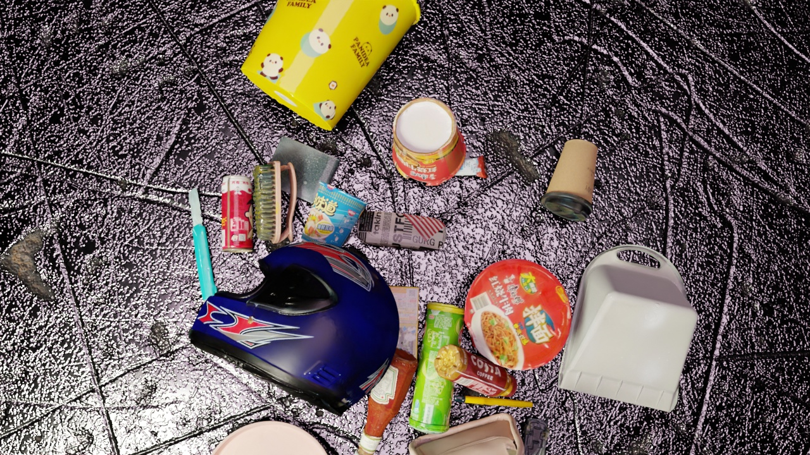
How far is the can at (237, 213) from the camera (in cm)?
103.3
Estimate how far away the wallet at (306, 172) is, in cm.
106.9
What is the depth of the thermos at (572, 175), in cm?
106.7
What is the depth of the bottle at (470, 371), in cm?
98.6
